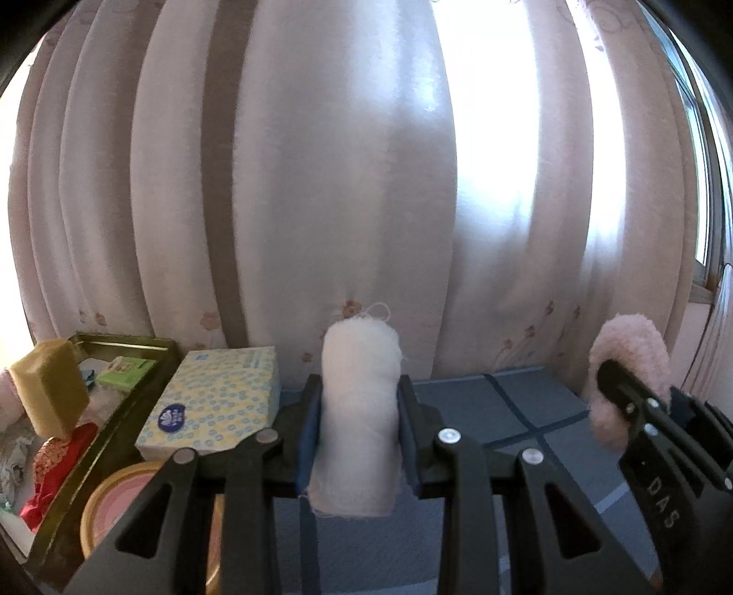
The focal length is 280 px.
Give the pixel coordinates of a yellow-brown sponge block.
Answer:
(50,389)

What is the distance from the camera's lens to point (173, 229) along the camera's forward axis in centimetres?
20.4

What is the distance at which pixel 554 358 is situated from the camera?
0.35 meters

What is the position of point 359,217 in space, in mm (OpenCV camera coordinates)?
(-2, -81, 231)

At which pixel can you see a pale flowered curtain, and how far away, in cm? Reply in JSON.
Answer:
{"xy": [347, 182], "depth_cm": 21.6}

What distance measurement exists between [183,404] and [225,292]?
118 mm

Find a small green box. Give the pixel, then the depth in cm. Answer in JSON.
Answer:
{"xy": [123, 371], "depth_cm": 22.6}

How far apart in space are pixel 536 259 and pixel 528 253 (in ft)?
0.05

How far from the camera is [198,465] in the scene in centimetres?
6.2

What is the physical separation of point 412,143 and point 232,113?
0.16 m

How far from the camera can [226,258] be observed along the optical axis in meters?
0.24

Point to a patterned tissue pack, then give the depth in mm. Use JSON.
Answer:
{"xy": [215, 403], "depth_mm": 184}

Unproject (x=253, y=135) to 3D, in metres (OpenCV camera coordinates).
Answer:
(-0.092, -0.150, 0.190)

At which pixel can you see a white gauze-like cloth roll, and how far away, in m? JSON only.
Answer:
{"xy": [358, 412], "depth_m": 0.097}

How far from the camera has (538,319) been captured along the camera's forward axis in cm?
30.9

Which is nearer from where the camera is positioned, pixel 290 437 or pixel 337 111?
pixel 290 437

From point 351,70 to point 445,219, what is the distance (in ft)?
0.53

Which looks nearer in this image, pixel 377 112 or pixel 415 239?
pixel 377 112

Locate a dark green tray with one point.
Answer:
(123, 412)

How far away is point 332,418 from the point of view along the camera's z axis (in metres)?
0.10

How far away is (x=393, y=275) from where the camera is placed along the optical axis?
0.849 feet

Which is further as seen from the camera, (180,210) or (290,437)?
(180,210)

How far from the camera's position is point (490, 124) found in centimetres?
21.1
